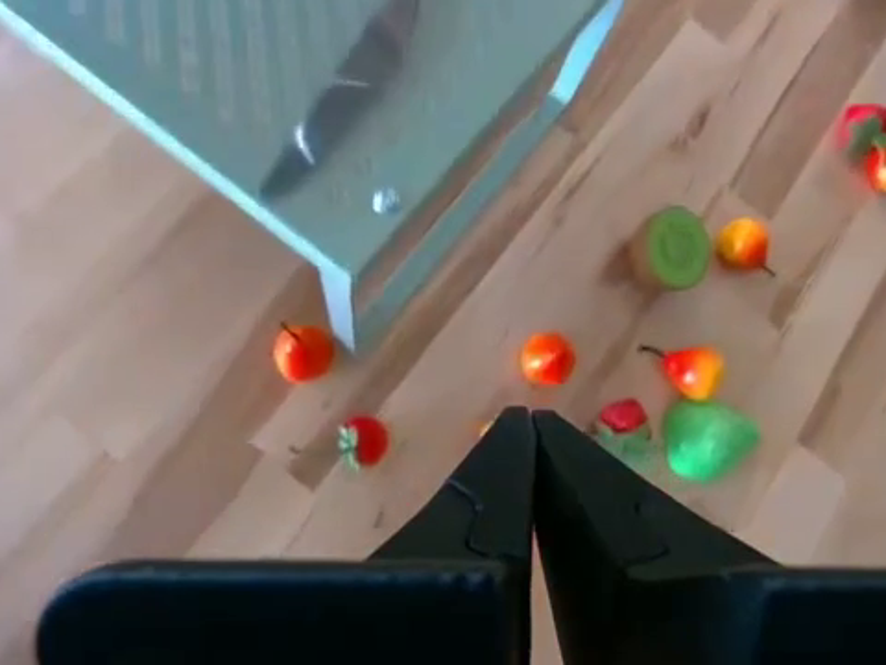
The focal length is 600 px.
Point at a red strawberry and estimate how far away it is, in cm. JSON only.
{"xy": [360, 433], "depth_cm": 31.6}
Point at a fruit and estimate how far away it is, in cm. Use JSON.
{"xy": [303, 348], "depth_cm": 31.4}
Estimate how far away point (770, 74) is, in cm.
43.9
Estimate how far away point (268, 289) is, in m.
0.337
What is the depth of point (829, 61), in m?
0.453
